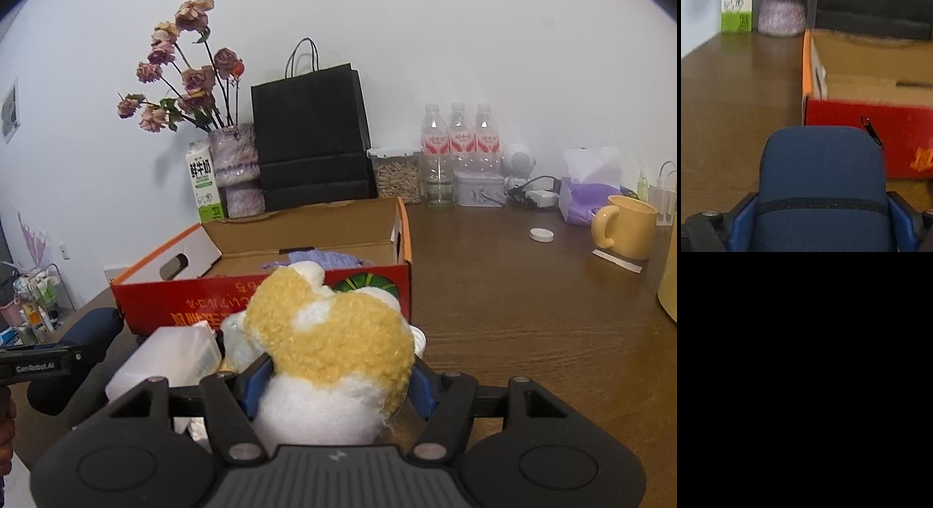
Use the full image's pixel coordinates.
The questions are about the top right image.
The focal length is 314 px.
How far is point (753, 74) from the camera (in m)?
0.463
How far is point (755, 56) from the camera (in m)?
0.542
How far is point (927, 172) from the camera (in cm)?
25.5
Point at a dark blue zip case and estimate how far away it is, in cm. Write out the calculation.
Location: (822, 176)
Edge pixels: (751, 207), (889, 204)
Apparent span = √((889 − 751)² + (207 − 204)²) = 138 px
Real span ≈ 5.4 cm
Depth = focal length × real span ÷ apparent span = 314 × 5.4 ÷ 138 = 12.3 cm
